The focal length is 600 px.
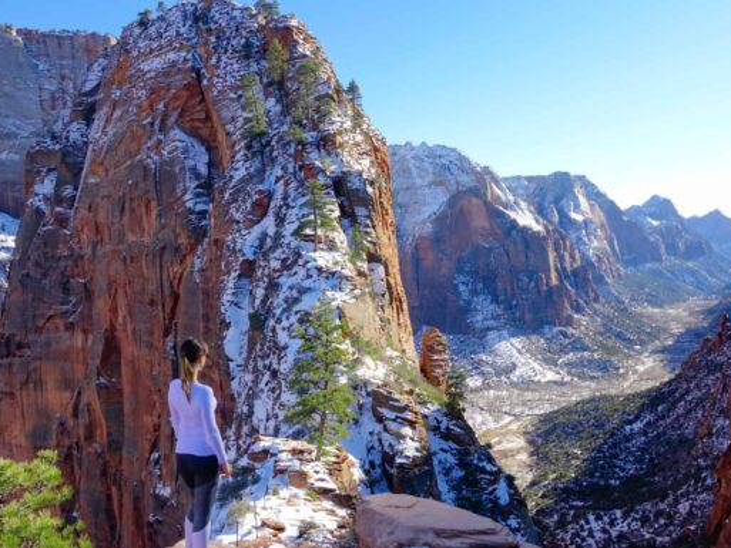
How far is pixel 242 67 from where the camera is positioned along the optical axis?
51.1 metres

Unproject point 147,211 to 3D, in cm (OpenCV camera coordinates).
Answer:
(-1757, -504, 4825)

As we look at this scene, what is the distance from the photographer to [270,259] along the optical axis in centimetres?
3619

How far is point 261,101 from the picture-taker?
47911 mm

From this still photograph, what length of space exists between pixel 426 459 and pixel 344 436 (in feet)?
15.0

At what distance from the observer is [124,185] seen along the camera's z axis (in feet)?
164

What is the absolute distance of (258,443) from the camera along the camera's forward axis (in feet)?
65.9

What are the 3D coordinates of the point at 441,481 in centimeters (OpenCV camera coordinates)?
(323, 892, 2583)

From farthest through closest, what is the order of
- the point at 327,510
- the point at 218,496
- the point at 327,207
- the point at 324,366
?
the point at 327,207, the point at 324,366, the point at 218,496, the point at 327,510

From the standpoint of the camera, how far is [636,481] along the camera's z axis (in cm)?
5330

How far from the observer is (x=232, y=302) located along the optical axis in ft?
122

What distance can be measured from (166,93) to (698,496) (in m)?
51.9

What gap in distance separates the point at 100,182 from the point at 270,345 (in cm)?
3255

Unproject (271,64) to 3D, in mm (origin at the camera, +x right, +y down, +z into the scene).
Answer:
(-7761, -17238, 49449)

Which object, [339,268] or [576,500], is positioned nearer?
[339,268]

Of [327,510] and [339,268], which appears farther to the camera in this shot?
[339,268]

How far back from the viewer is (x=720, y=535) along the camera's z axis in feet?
109

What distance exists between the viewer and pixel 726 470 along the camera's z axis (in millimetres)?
35706

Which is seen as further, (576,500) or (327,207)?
(576,500)

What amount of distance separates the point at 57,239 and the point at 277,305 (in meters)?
39.7

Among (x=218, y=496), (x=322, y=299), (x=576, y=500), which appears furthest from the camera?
(x=576, y=500)

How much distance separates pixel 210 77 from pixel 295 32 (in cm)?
848

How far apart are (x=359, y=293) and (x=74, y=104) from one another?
2063 inches
